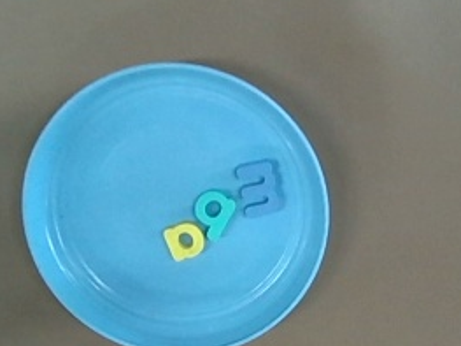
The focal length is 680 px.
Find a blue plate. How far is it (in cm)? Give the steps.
Location: (170, 273)
Edge pixels: (23, 209), (328, 209)
Span in the image = 328 - 23 = 305 px
True span ~ 19.7 cm
Distance = focal length * true span / span in the image = 680 * 19.7 / 305 = 43.9 cm
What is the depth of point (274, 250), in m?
0.466
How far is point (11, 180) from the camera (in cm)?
45.5
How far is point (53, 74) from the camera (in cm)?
43.3
